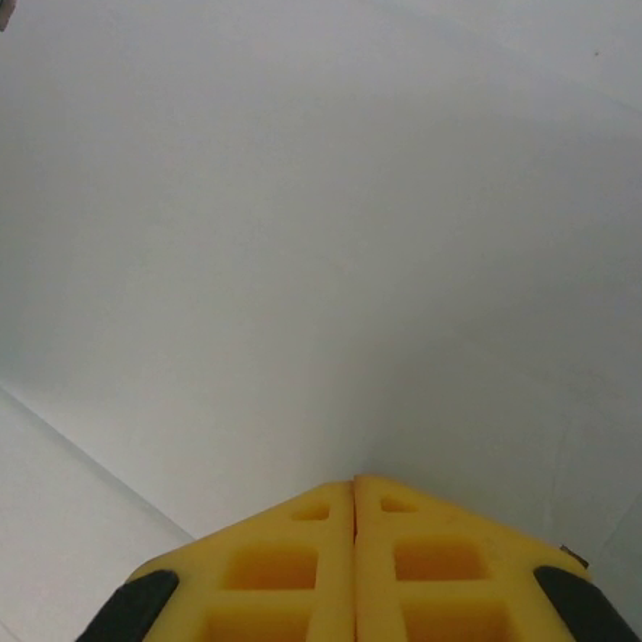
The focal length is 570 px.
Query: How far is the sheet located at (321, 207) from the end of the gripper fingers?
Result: 51 mm
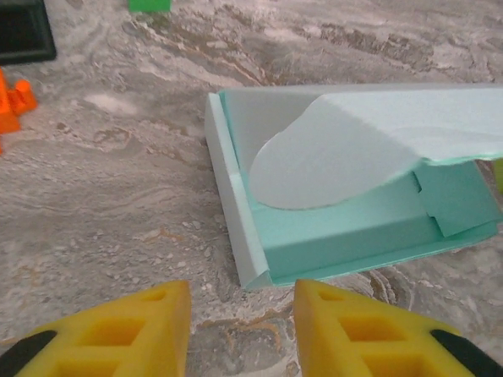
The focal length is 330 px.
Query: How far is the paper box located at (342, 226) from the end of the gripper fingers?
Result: 135 mm
